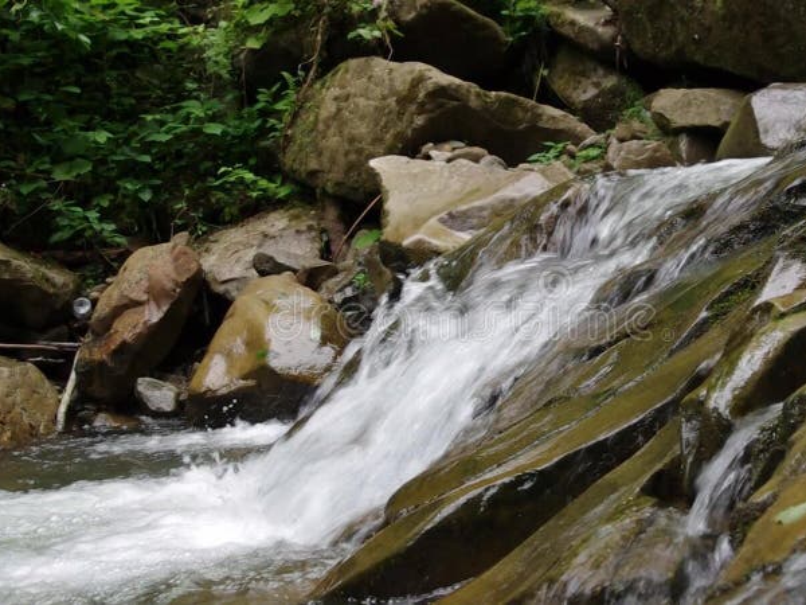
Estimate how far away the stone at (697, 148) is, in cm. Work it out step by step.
Opposite edges: (670, 143), (716, 143)
Actual span ≈ 35.9 cm
Apparent span = 716 − 670 = 46 px
Focal length ≈ 940 px
Distance = focal length × actual span / apparent span = 940 × 35.9 / 46 = 733.6 cm
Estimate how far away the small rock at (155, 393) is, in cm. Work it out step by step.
Opposite edges: (135, 394), (180, 394)
Actual span ≈ 34.4 cm
Apparent span = 180 − 135 = 45 px
Distance = focal length × actual span / apparent span = 940 × 34.4 / 45 = 718.6 cm
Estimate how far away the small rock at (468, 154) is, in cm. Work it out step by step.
Opposite edges: (451, 153), (489, 155)
Actual span ≈ 31.7 cm
Apparent span = √((489 − 451)² + (155 − 153)²) = 38 px
Distance = focal length × actual span / apparent span = 940 × 31.7 / 38 = 784.2 cm
